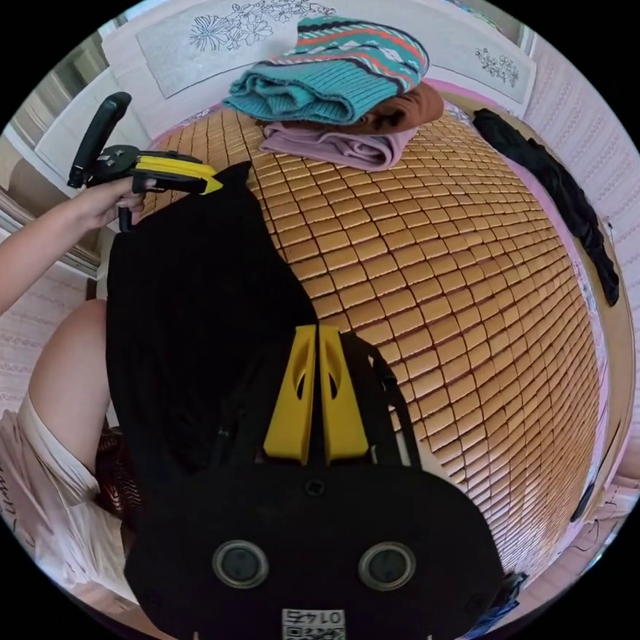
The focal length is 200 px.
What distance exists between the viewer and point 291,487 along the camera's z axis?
0.042 m

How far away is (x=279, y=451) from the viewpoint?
56mm

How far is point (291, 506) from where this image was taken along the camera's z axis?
37 mm

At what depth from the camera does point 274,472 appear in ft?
0.148

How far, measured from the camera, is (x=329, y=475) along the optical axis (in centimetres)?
4.5

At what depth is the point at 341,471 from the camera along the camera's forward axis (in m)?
0.046

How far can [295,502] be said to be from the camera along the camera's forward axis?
0.038 metres

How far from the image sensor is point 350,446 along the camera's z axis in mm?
58

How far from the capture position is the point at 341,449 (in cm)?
5.7
